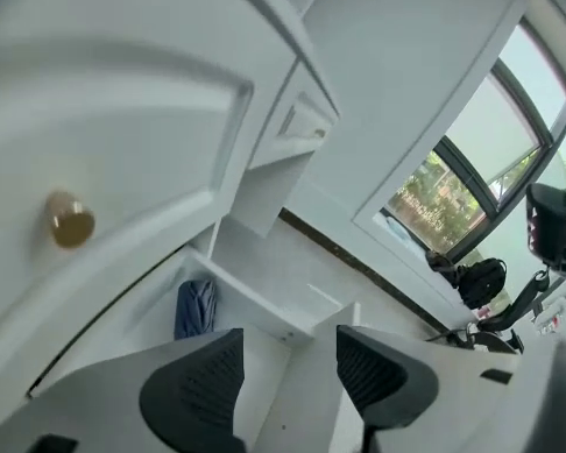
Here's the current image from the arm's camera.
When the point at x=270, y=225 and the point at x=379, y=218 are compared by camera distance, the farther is the point at x=379, y=218.
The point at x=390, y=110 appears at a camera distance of 76 cm.
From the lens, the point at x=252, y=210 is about 98 cm away.
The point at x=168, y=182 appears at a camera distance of 13 cm.
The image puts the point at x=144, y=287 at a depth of 23 cm.
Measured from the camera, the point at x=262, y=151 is 24 cm away.
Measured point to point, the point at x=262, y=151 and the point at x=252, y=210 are 76 cm apart.
